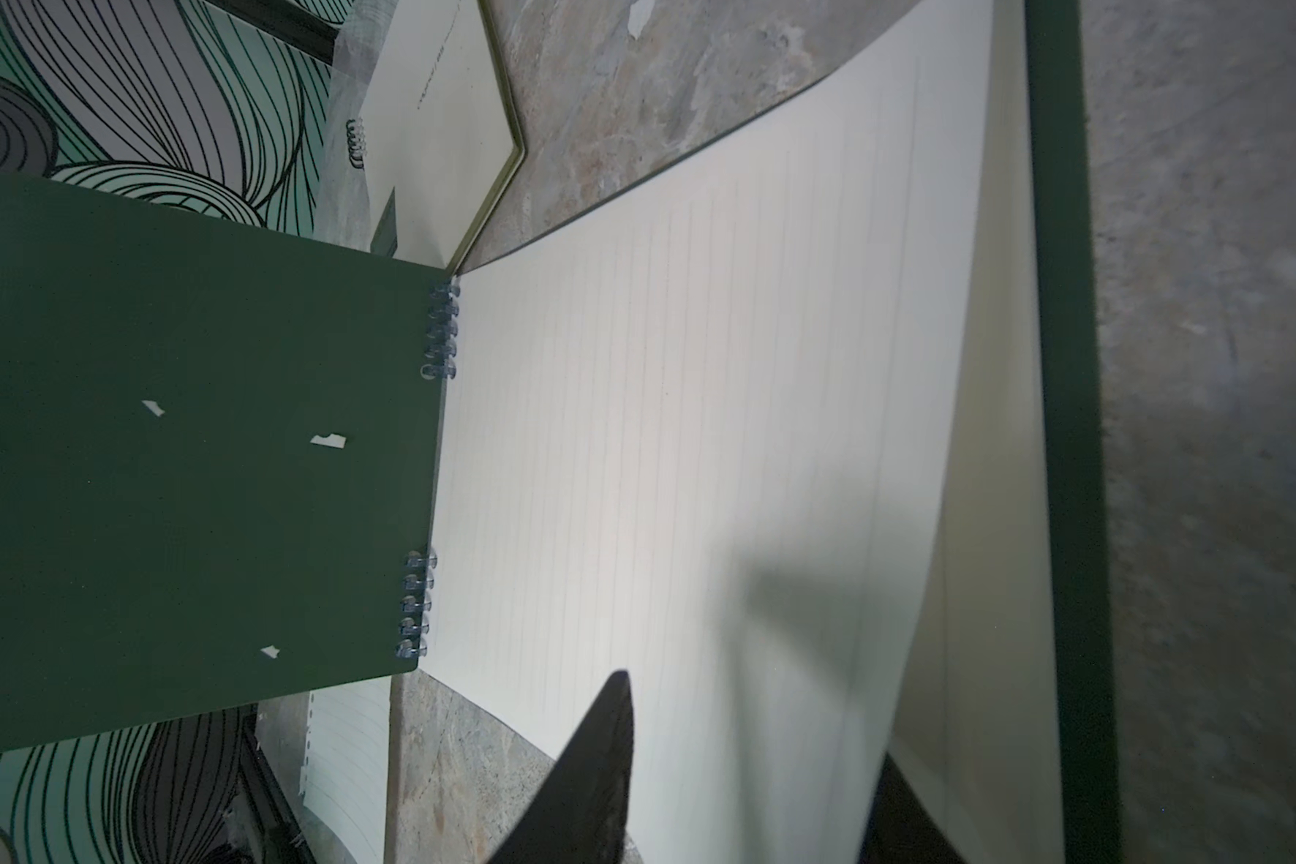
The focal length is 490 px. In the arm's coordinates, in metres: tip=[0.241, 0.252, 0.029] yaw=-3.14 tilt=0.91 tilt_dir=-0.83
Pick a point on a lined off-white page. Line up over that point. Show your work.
Lined off-white page: pixel (704, 386)
Spot straight below the gripper: (789, 670)
Error right in the image ≈ -0.022 m
Error up in the image ≈ 0.065 m
Image right, in the arm's axes = (cos(yaw), sin(yaw)) = (cos(-3.14), sin(-3.14)) = (-1.000, -0.002)
Image up, in the arm's axes = (-sin(yaw), cos(yaw)) = (0.002, -1.000)
Move = error right × image right + error up × image up = -0.022 × (-1.000, -0.002) + 0.065 × (0.002, -1.000) = (0.022, -0.065) m
Target = tip + move = (0.241, 0.252) + (0.022, -0.065) = (0.263, 0.187) m
Distance to move = √(0.022² + (-0.065)²) = 0.069 m
Lined up to begin with (within 0.02 m)? 0.069 ≥ 0.02, so no
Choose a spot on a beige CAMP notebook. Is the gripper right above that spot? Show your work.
Beige CAMP notebook: pixel (446, 152)
Spot straight below the gripper: (789, 670)
Error right in the image ≈ -0.222 m
Error up in the image ≈ 0.223 m
Image right, in the arm's axes = (cos(yaw), sin(yaw)) = (cos(-3.14), sin(-3.14)) = (-1.000, -0.002)
Image up, in the arm's axes = (-sin(yaw), cos(yaw)) = (0.002, -1.000)
Move = error right × image right + error up × image up = -0.222 × (-1.000, -0.002) + 0.223 × (0.002, -1.000) = (0.222, -0.223) m
Target = tip + move = (0.241, 0.252) + (0.222, -0.223) = (0.463, 0.029) m
Distance to move = √(0.222² + (-0.223)²) = 0.315 m
Lined up (within 0.02 m)? 0.315 ≥ 0.02, so no
